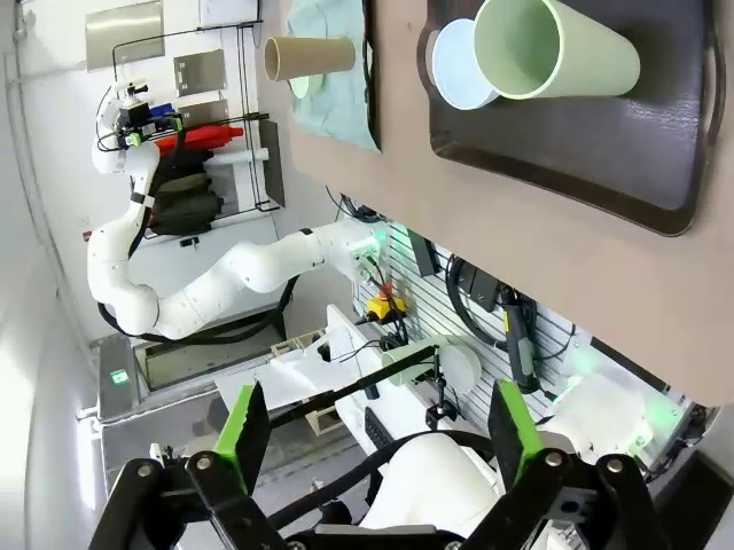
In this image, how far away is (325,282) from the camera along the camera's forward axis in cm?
364.4

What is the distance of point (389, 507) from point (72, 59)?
431.5 cm

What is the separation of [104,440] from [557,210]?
12.348ft

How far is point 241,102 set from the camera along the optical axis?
12.284ft

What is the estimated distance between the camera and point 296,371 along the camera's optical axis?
4.149 feet

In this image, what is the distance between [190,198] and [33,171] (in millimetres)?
1672

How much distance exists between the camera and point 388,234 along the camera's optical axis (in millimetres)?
1096

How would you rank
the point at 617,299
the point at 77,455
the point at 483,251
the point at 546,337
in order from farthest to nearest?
the point at 77,455, the point at 546,337, the point at 483,251, the point at 617,299

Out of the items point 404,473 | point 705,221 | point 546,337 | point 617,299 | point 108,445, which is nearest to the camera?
point 705,221

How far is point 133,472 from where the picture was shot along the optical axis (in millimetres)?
87

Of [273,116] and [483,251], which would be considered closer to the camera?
[483,251]

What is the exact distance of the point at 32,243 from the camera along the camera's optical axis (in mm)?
2811

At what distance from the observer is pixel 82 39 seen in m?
2.687

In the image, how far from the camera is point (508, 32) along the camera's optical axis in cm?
28.3

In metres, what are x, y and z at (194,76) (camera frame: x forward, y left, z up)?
(3.402, 1.681, 2.045)

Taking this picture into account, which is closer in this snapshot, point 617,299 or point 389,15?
point 617,299

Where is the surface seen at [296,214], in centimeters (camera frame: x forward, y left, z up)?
(376.6, 67.2, 68.2)

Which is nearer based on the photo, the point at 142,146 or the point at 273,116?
the point at 142,146

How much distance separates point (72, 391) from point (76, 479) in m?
0.863

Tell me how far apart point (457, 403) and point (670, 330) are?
0.716m

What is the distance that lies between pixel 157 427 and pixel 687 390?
3670mm

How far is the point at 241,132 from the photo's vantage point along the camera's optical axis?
3770 mm

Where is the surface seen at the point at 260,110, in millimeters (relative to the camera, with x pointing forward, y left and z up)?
(3818, 1085, 1785)
